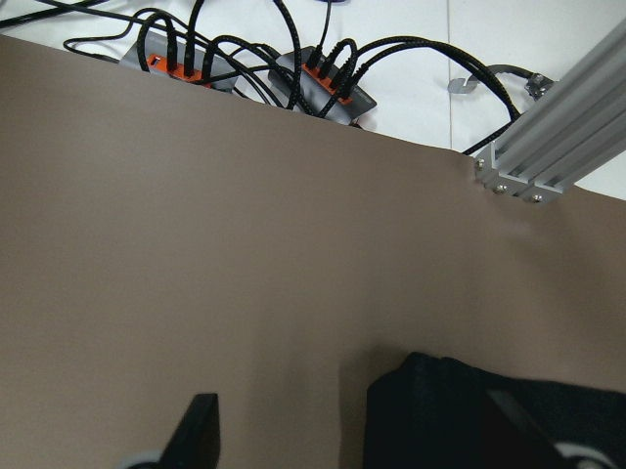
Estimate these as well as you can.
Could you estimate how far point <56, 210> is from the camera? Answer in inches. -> 11.1 inches
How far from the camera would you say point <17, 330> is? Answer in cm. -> 24.7 centimetres
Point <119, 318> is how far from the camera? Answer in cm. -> 26.3 centimetres
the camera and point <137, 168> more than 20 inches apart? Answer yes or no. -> no
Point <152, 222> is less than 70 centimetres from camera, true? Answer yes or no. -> yes
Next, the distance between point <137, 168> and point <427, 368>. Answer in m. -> 0.235 metres
